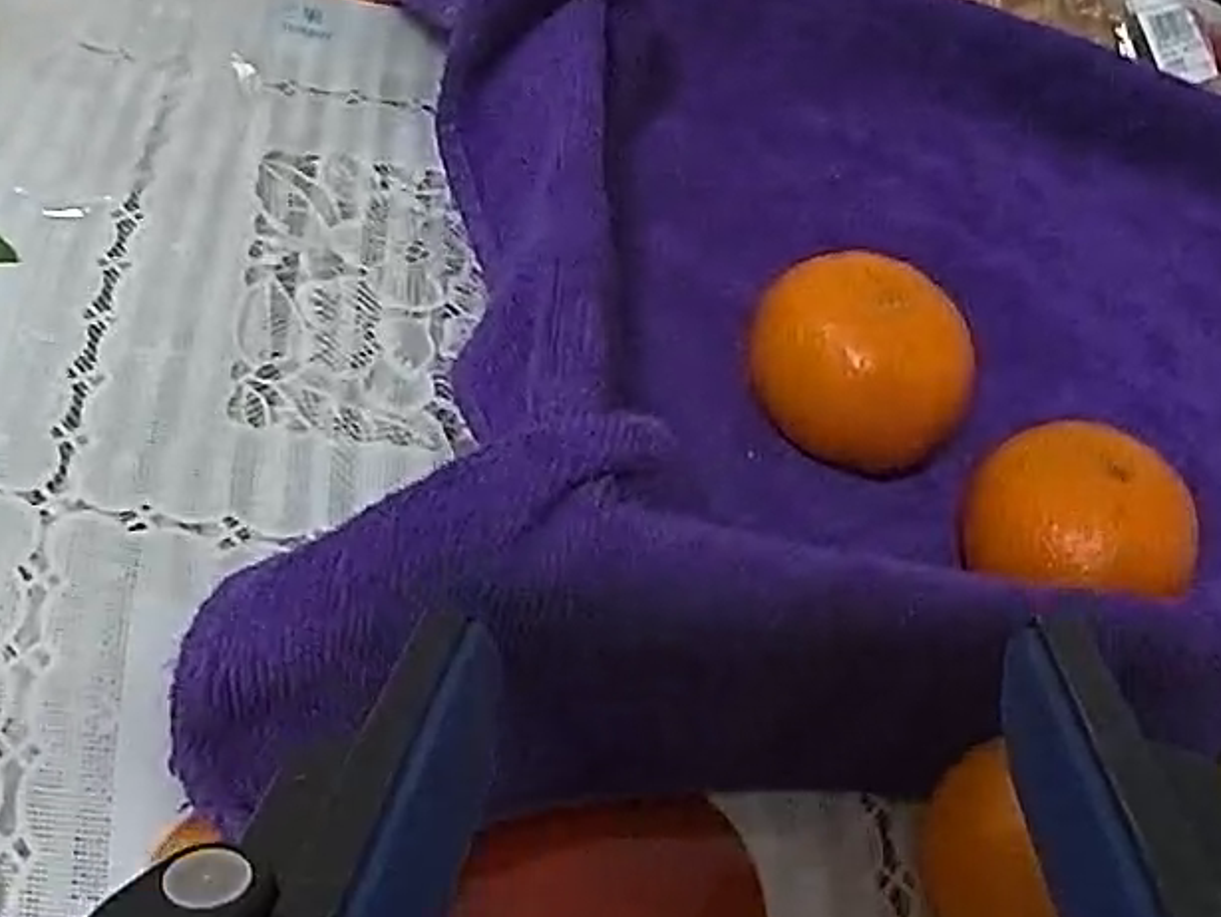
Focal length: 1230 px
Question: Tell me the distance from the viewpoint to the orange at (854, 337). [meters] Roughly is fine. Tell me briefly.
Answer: 0.21m from the camera.

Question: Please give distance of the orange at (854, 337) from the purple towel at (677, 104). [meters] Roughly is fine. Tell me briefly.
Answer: My estimate is 0.11m.

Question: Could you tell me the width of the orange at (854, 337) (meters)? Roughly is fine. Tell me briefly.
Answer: Something like 0.04m.

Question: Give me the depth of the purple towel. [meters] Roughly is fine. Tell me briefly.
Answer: It's 0.29m away.

